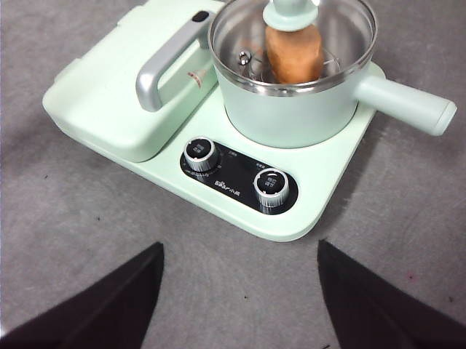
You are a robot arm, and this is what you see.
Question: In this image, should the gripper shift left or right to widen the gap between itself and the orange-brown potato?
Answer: left

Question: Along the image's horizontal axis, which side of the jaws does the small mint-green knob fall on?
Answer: right

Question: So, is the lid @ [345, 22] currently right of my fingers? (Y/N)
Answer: Y

